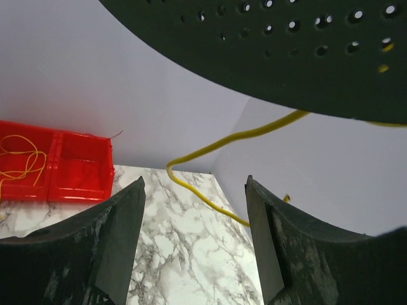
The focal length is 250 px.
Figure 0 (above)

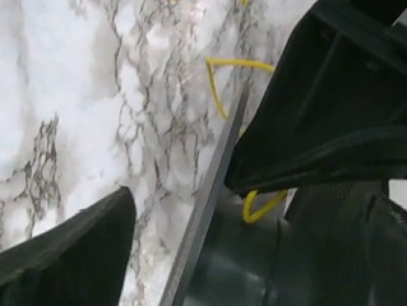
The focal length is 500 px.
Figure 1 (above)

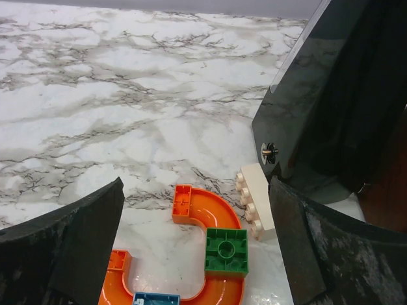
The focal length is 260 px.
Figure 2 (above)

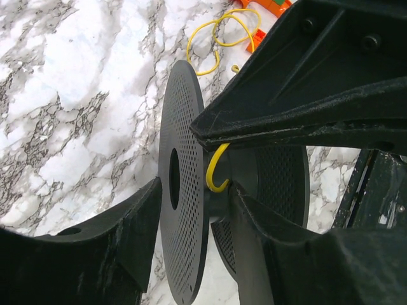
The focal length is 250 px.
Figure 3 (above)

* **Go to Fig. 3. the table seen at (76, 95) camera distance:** 12 inches
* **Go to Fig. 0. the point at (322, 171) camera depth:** 21 inches
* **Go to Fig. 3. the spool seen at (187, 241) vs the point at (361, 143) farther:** the spool seen at (187, 241)
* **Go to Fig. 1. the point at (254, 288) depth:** 9 inches
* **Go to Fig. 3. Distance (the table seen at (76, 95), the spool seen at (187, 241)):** 10 inches
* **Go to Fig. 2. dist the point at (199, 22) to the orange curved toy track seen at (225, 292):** 17 inches
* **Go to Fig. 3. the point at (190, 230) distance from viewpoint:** 6 inches
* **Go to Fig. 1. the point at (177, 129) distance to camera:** 14 inches
